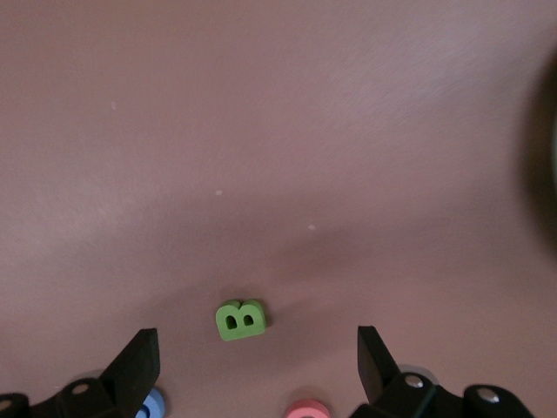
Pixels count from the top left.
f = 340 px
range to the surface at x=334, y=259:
222mm
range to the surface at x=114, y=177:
225mm
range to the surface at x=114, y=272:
235mm
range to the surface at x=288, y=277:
226mm
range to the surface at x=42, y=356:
250mm
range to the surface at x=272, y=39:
205mm
